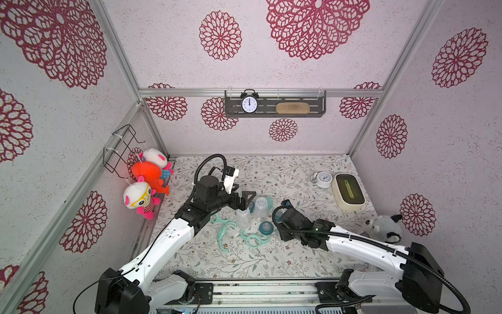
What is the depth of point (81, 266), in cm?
65.6
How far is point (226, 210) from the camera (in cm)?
99.2
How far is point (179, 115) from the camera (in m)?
1.06
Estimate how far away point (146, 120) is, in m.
1.04
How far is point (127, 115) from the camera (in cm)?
88.8
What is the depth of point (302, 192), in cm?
106.4
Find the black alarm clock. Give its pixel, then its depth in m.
(249, 102), 0.912 m
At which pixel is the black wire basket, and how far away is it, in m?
(123, 141), 0.806 m
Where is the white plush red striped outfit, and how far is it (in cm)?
(138, 194), 81.9 cm
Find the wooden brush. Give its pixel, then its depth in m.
(281, 108), 0.926 m
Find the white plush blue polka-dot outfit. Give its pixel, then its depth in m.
(156, 156), 0.952 m
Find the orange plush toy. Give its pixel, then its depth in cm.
(148, 170), 89.1 cm
